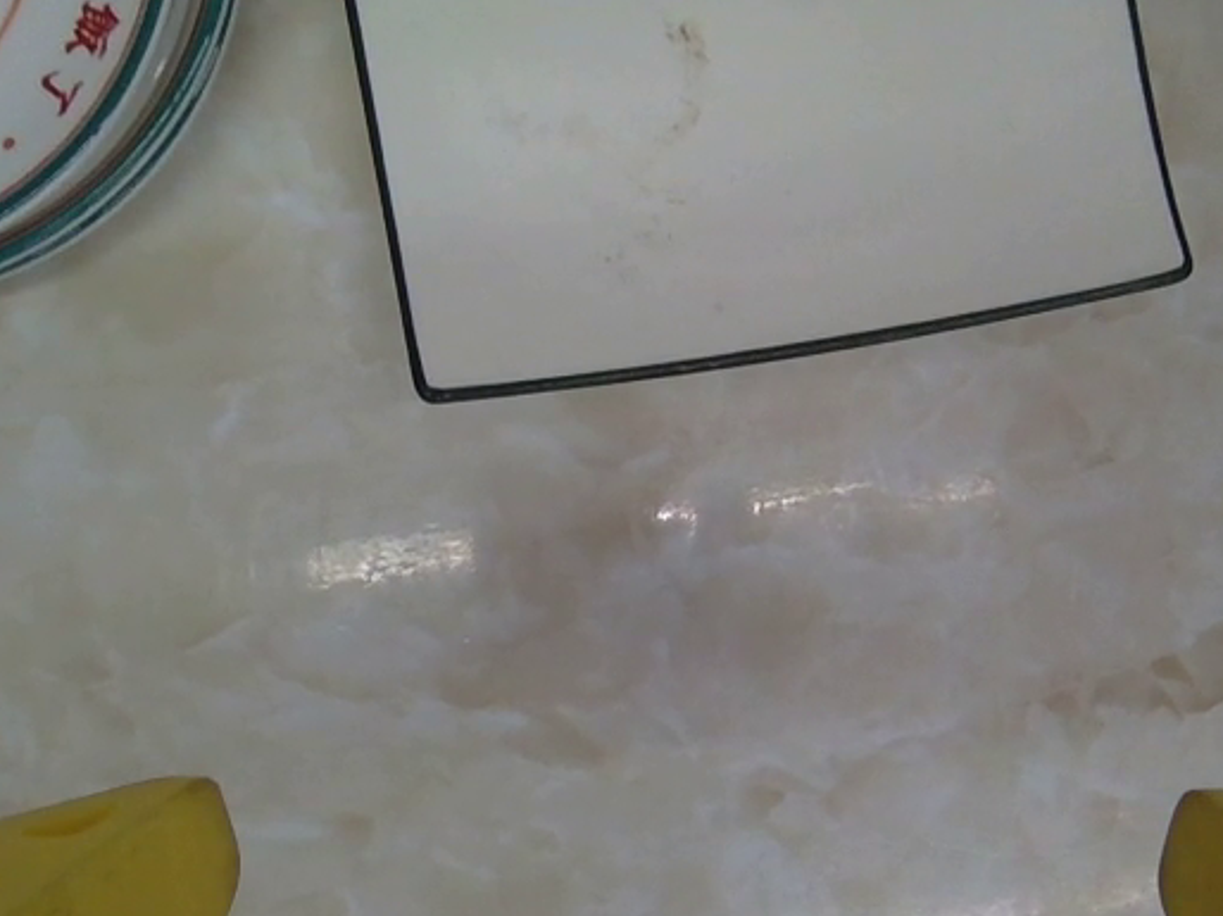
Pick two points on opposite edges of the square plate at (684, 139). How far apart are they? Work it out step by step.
Actual size ≈ 22.9 cm
Edges: (377, 161), (1140, 52)
Size in the image = sqrt((1140 - 377)^2 + (161 - 52)^2) = 771 px
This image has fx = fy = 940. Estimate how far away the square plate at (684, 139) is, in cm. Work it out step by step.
Depth = focal length * actual size / size in the image = 940 * 22.9 / 771 = 27.9 cm
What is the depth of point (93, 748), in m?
0.264
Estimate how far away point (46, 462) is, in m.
0.259
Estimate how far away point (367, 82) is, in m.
0.259
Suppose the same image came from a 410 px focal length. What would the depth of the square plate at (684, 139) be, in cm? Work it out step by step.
Depth = focal length * actual size / size in the image = 410 * 22.9 / 771 = 12.2 cm
